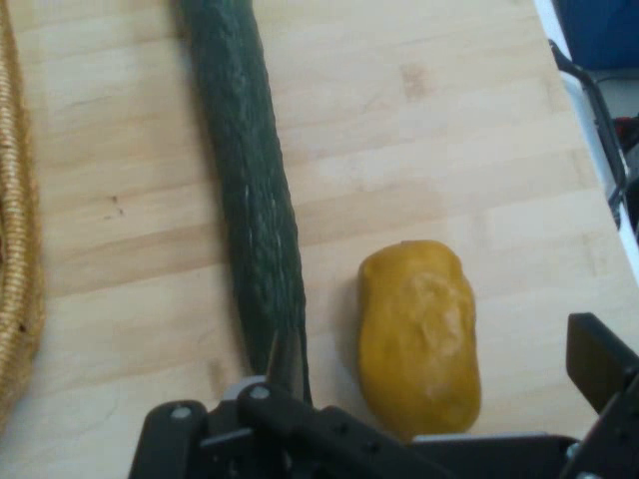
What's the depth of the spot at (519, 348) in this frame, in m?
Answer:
0.310 meters
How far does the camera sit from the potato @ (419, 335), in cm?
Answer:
26.6 centimeters
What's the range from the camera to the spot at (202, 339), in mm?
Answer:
309 millimeters
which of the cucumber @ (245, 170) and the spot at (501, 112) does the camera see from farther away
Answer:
The spot at (501, 112)
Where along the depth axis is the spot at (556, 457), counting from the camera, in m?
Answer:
0.108 meters
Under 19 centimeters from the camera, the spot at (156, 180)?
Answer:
No
